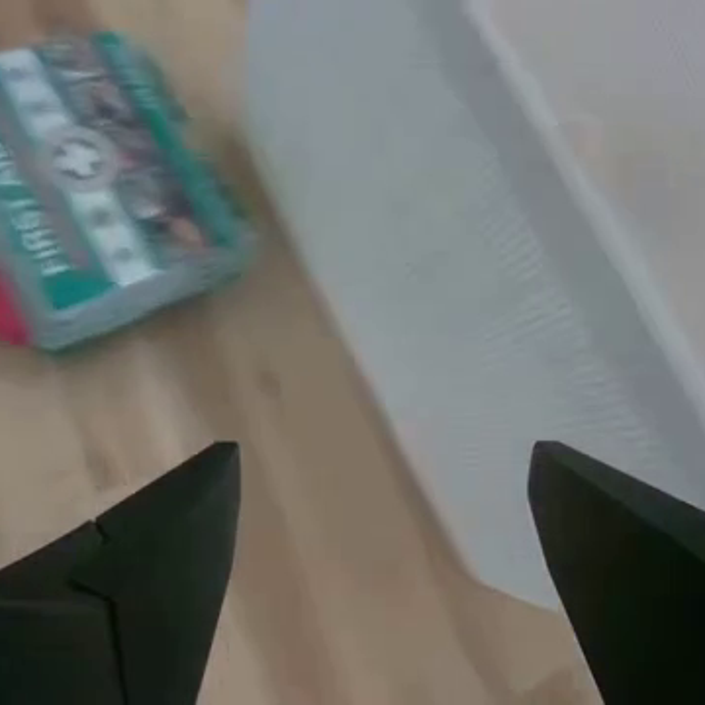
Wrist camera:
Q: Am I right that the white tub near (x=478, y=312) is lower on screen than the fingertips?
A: no
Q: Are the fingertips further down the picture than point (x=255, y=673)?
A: no
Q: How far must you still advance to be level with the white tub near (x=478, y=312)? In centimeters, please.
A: 14.3
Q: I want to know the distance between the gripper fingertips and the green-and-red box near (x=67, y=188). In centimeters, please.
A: 24.6
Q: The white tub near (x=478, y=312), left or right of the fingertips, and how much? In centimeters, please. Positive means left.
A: -4.9
